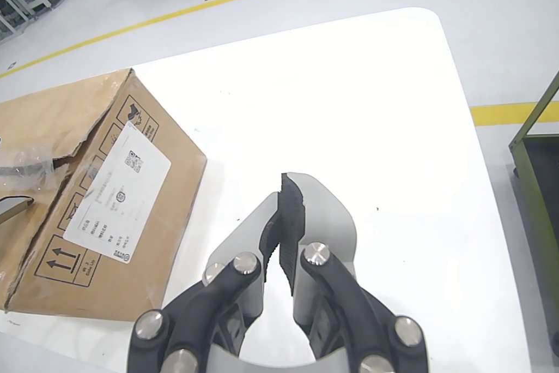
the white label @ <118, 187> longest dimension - 12.9 cm
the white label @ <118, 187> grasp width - 6.8 cm
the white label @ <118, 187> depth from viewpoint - 25.9 cm
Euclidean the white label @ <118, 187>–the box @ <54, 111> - 12.1 cm
